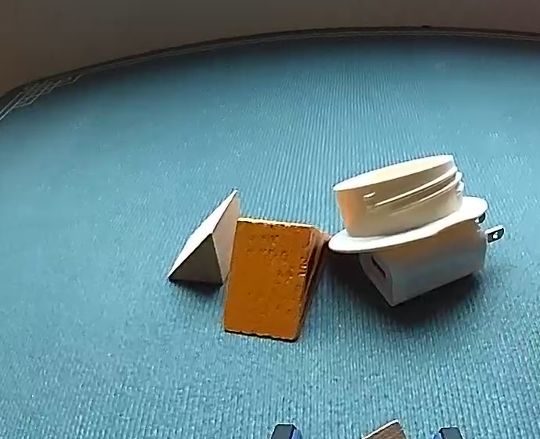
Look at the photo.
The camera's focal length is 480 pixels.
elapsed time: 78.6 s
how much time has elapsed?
78.6 s
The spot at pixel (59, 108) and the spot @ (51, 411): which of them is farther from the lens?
The spot at pixel (59, 108).
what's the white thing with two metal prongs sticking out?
a usb wall charger
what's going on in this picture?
a few small objects sit on a ribbed teal surface: a pale triangular block, an orange-brown block, and a white plug-in charger with a round white lid resting on it.
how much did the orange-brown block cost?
can't tell from a photo
